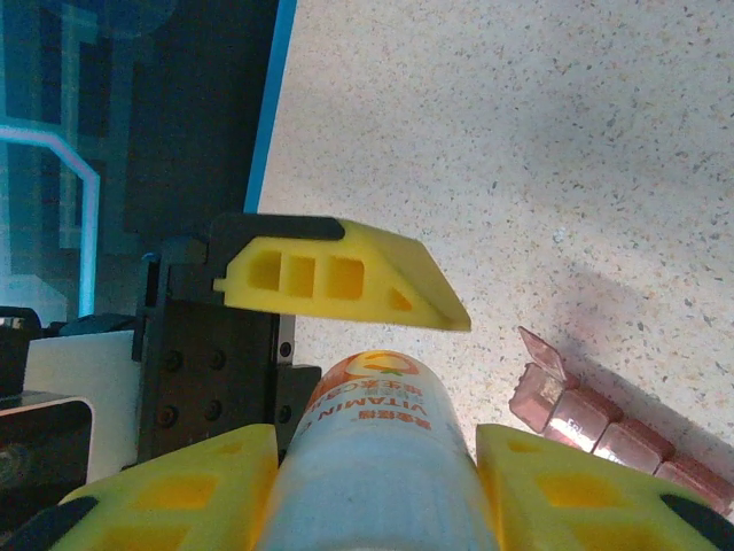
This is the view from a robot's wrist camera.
- Estimate how far from the lens the spot at (202, 130) is.
- Close to 64.1 cm.
- Is the spot at (579, 411) more remote from the camera than the spot at (544, 149)? Yes or no?
- no
- The spot at (369, 100) is less than 20 cm from camera, true? Yes or no?
- no
- Distance of the spot at (510, 168) from the lens?
- It's roughly 31.4 cm from the lens.
- closer to camera: the spot at (366, 196) or the spot at (673, 141)?
- It's the spot at (673, 141).
- Could you tell me how far apart the spot at (366, 196) and the spot at (510, 168) really are?
- Approximately 16.9 cm.
- Give an estimate of the distance between the spot at (579, 411) and the spot at (202, 130).
- Looks like 60.2 cm.
